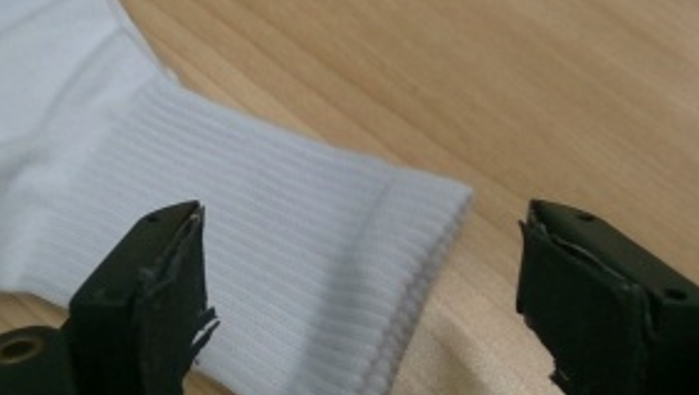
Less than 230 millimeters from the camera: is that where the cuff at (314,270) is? Yes.
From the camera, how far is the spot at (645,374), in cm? Approximately 7.1 centimeters.
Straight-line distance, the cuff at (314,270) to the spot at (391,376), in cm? roughly 3.3 centimeters
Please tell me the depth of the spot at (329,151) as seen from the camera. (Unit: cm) That's 15.5 centimeters.
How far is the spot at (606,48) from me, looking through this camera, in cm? Close to 18.4 centimeters.
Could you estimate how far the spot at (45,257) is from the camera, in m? 0.145 meters or so.
